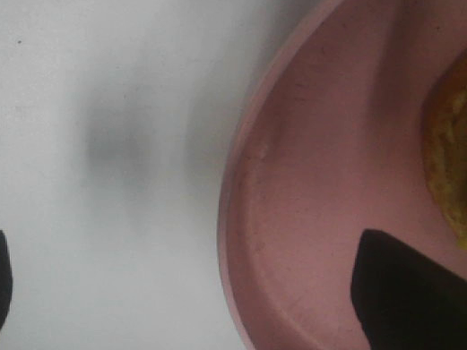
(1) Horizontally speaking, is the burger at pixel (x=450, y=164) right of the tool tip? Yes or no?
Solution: yes
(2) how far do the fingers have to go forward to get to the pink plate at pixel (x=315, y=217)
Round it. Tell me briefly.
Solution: That'd be 5cm.
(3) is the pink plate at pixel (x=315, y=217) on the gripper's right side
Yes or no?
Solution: yes
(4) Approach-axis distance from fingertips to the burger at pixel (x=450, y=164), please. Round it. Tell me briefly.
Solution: About 4cm along the axis.
